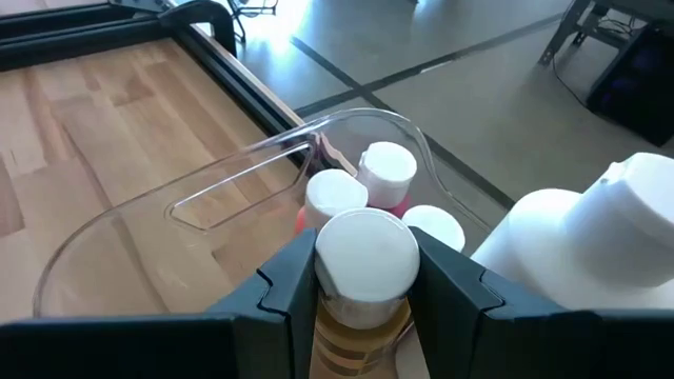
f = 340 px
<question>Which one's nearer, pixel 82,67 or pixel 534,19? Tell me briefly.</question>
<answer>Pixel 82,67, by the look of it.</answer>
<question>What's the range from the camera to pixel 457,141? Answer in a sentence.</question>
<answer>I'd estimate 165.2 cm.</answer>
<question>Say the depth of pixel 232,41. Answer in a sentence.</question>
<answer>Pixel 232,41 sits about 41.2 cm away.</answer>
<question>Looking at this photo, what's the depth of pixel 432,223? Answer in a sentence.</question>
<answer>It's 13.9 cm away.</answer>
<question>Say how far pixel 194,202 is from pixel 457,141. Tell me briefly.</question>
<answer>Roughly 158.0 cm in a straight line.</answer>
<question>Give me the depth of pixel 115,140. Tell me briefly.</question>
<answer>28.5 cm, roughly.</answer>
